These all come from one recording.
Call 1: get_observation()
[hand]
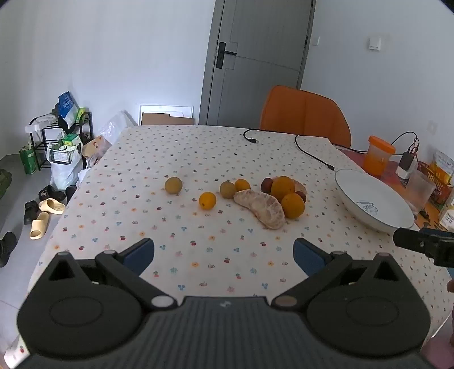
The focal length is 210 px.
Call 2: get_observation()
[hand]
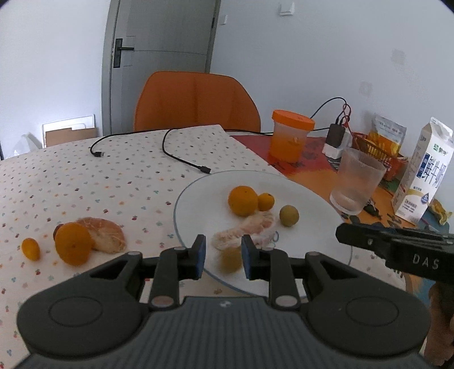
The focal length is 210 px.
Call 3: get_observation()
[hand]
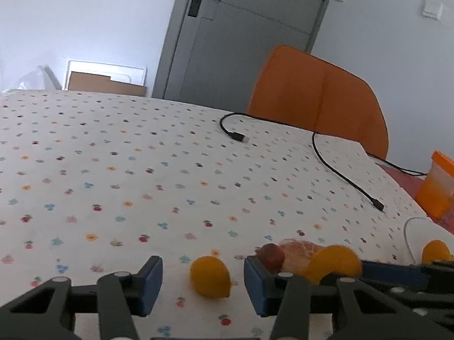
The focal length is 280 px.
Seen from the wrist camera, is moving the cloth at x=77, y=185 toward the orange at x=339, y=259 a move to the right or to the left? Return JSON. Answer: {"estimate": "right"}
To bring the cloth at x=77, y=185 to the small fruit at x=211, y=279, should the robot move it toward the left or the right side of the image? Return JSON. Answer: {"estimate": "right"}
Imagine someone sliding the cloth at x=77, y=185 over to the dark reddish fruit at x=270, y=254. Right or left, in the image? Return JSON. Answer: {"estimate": "right"}
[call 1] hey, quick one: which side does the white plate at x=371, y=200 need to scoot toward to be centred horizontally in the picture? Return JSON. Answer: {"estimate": "left"}
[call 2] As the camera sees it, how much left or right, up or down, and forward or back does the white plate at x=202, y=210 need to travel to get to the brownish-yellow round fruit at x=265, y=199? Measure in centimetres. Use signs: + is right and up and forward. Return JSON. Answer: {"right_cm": 8.3, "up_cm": 1.3, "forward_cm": 3.3}
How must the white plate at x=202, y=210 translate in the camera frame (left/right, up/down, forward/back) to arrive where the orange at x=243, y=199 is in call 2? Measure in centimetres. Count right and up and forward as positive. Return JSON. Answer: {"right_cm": 5.1, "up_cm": 1.4, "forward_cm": 1.2}
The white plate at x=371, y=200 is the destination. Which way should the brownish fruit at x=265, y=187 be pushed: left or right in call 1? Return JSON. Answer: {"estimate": "right"}
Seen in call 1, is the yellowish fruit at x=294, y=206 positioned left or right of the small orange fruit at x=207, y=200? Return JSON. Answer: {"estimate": "right"}
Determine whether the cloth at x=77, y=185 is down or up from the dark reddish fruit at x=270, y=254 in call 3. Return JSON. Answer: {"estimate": "up"}
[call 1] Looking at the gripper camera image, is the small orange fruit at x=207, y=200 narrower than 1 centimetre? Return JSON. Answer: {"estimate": false}
